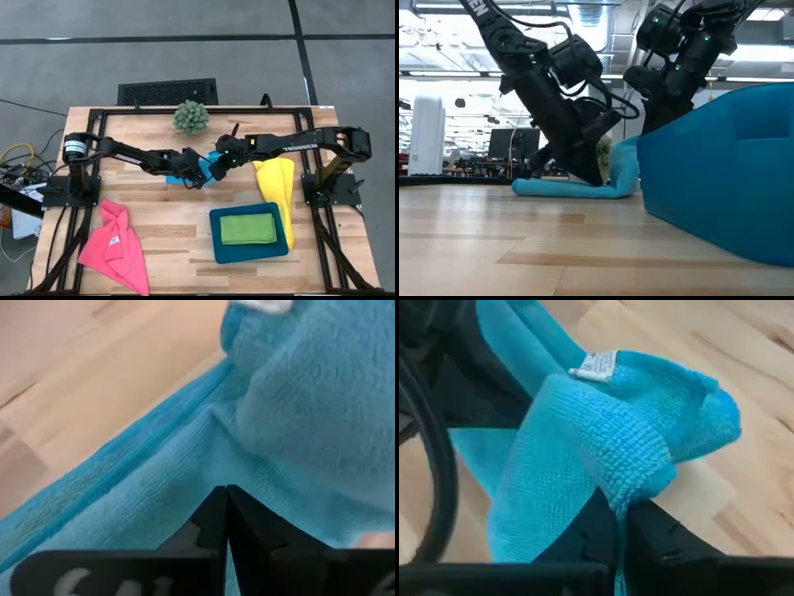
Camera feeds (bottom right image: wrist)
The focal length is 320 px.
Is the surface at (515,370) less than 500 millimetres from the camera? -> Yep
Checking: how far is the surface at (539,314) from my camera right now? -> About 8.5 inches from the camera.
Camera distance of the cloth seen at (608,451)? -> 4.0 inches or so.
